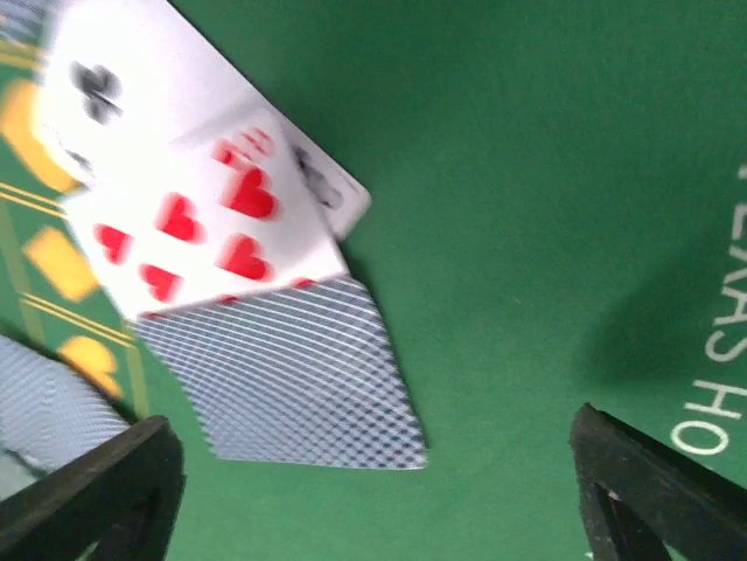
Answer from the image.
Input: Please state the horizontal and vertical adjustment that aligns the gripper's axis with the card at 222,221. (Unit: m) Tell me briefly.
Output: The gripper should go 0.039 m left and 0.035 m up.
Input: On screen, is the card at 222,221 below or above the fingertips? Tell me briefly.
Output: In the photo, the card at 222,221 is above the fingertips.
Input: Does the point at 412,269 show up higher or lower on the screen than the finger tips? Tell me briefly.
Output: In the image, the point at 412,269 appears higher than the finger tips.
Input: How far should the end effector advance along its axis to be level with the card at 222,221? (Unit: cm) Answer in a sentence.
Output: The approach depth from the fingertips to the card at 222,221 is about 3.9 cm.
